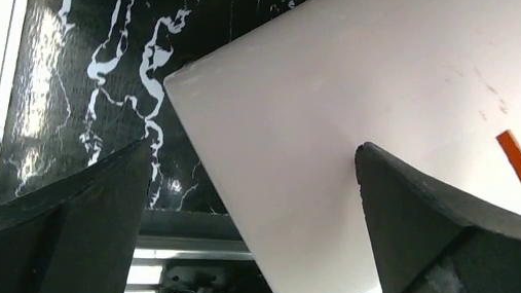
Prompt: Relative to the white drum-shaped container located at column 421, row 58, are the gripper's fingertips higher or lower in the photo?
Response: Lower.

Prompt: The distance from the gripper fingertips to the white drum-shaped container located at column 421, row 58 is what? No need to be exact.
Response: Approx. 8 cm.

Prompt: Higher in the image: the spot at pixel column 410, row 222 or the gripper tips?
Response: The gripper tips.

